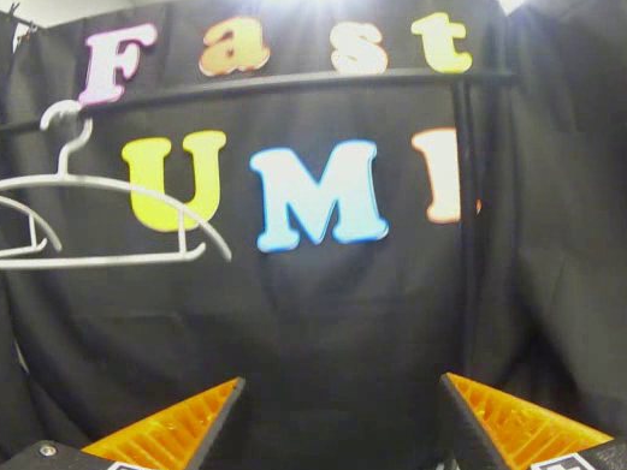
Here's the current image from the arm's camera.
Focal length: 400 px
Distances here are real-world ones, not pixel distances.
How far is the spot at pixel (94,438) from the spot at pixel (407,141)?
Approx. 161.6 cm.
Range to the spot at pixel (407,141)?
Approx. 108.6 cm.
Range to the spot at pixel (394,295)?
Approx. 109.3 cm.
What's the as-the-crow-flies distance from the spot at pixel (113,378) to the spot at pixel (394,295)?
Approx. 95.3 cm.
Measure the spot at pixel (333,123) to the spot at pixel (301,152), straight line.
Approx. 13.8 cm.
depth from camera for the spot at pixel (113,378)
Approx. 107.1 cm.
